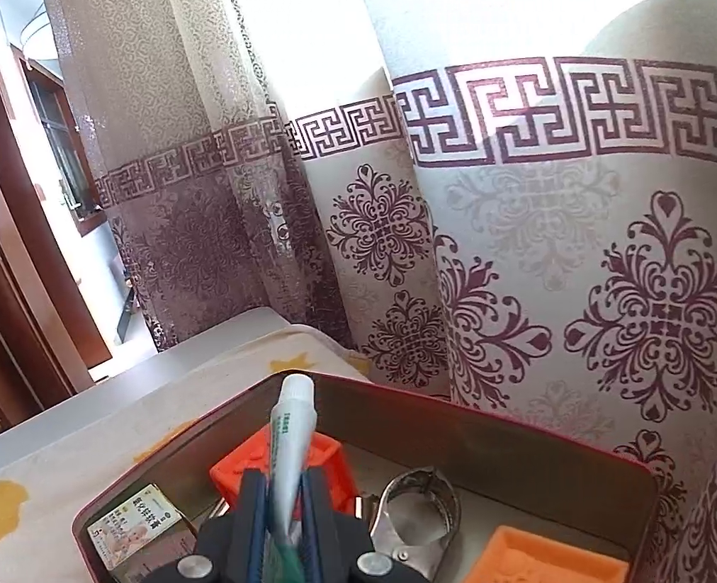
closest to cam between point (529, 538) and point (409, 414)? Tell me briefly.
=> Point (529, 538) is closest.
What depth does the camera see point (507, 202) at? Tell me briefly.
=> Its depth is about 20.2 centimetres.
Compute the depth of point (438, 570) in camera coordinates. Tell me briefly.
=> It's roughly 16.5 centimetres from the lens.
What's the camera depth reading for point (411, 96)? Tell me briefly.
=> 20.3 centimetres, roughly.
